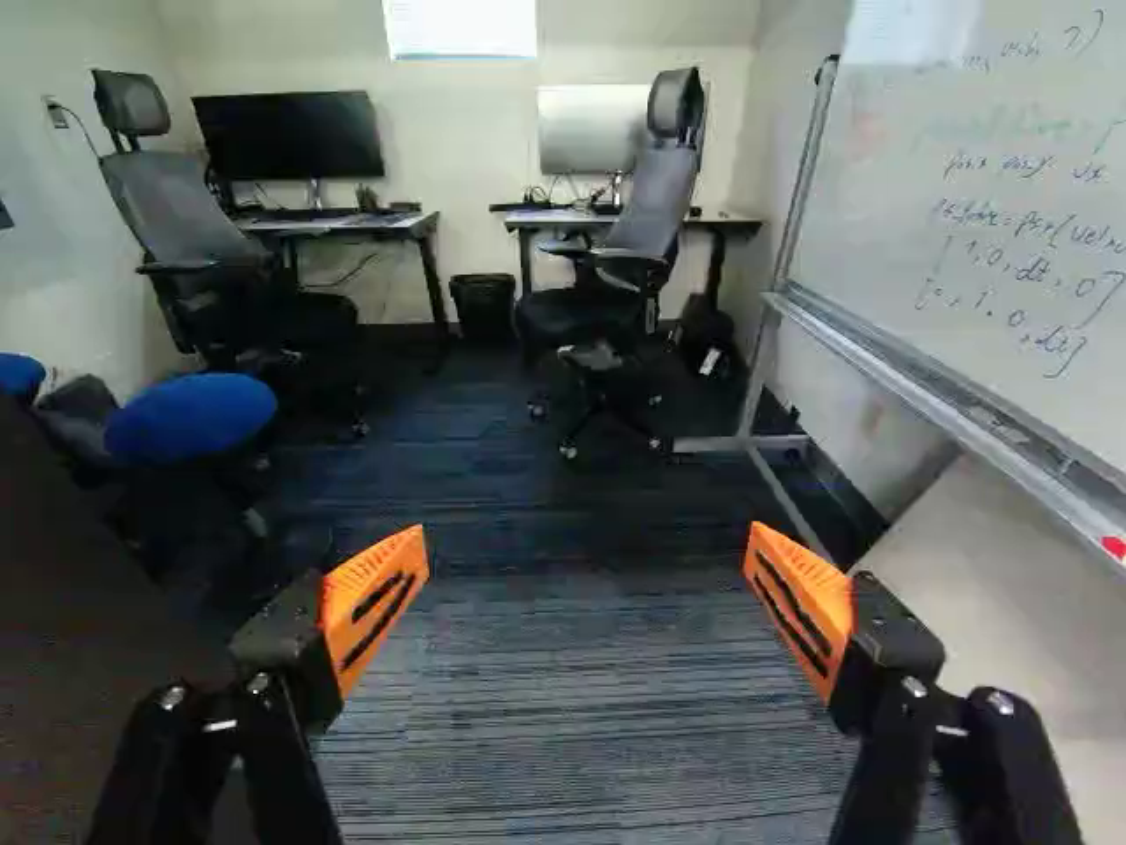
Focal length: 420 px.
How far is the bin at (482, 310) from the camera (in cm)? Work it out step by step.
True span ≈ 42.0 cm
Edge pixels: (482, 273), (482, 345)
Apparent span = 345 − 273 = 72 px
Distance = focal length × true span / apparent span = 420 × 42.0 / 72 = 245.0 cm
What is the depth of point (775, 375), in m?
1.956
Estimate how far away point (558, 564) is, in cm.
127.4
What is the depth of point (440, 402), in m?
2.075
